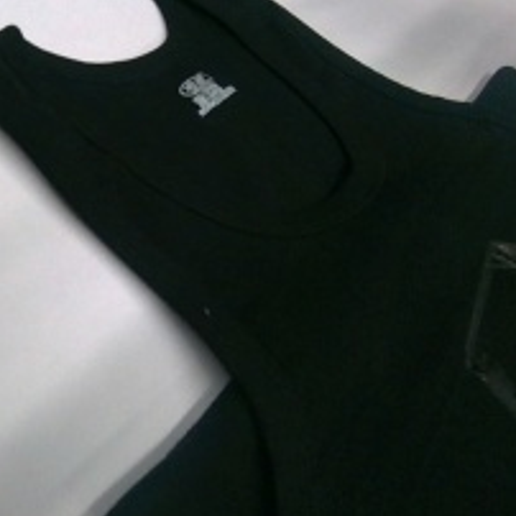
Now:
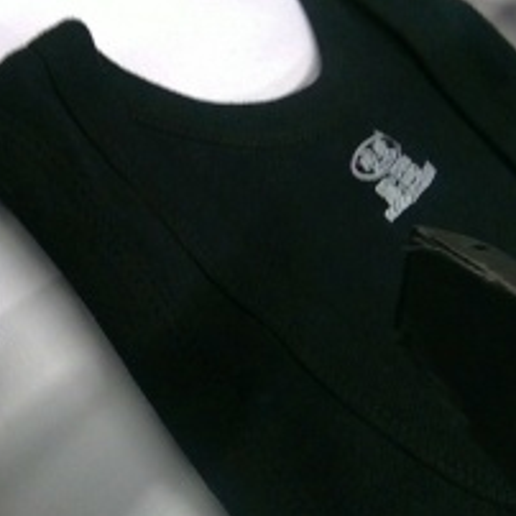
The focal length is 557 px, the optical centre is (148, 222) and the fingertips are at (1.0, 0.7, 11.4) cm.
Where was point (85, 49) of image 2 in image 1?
[20, 40]
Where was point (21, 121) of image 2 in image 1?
out of view
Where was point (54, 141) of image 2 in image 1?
[5, 83]
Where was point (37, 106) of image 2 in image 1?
out of view
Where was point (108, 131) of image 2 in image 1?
[33, 78]
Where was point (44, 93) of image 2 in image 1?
out of view
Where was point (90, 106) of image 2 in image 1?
[24, 67]
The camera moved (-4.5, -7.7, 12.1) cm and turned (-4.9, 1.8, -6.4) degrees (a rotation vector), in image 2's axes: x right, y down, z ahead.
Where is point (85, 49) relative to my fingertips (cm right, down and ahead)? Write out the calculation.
Same point in image 1: (20, 40)
Lens distortion: small
With the camera's turn undone = (20, 40) rotated by (4.9, -1.8, 6.4) degrees = (22, -31)
Parallax in y = -31 - 49 = -80 px
Pixels from centre = -31 - 222 = -253 px
Depth = (focal length * move down - pixels from centre * move ahead) / parallax = (557 * (-7.7) - (-253) * 12.1) / (-80) = (-4288.9 - (-3061.3)) / (-80) = -1227.6 / (-80) = 15.3 cm
Right of the camera = (x - centre x) * depth / focal length = (85 - 148) * 15.3 / 557 = -1.7 cm
Down from the camera = (y - centre y) * depth / focal length = (49 - 222) * 15.3 / 557 = -4.8 cm
Offset = (right, down, depth) - fingertips = (-1.7, -4.8, 15.3) - (1.0, 0.7, 11.4) = (-2.7, -5.5, 3.9) cm
Between the fingers? no
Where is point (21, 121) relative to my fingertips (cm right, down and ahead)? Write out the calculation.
Same point in image 1: out of view, so can't triangulate
Estimated depth ≈ 13.5 cm
Right of the camera = (x - centre x) * depth / focal length = (21 - 148) * 13.5 / 557 = -3.1 cm
Down from the camera = (y - centre y) * depth / focal length = (121 - 222) * 13.5 / 557 = -2.4 cm
Offset = (right, down, depth) - fingertips = (-3.1, -2.4, 13.5) - (1.0, 0.7, 11.4) = (-4.1, -3.1, 2.1) cm
Between the fingers? no
